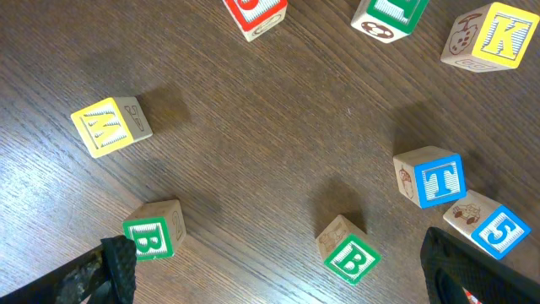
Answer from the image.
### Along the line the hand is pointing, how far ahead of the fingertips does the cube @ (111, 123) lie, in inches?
3

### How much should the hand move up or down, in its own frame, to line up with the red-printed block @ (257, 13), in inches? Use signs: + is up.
3

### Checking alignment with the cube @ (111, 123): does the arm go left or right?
left

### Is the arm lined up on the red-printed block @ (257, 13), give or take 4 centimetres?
no

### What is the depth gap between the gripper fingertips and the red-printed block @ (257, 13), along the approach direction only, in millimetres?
103

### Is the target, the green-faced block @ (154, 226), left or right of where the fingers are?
left

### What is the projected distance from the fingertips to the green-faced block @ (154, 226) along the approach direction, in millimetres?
70

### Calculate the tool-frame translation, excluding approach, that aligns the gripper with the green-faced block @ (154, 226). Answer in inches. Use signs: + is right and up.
[-3, -2]

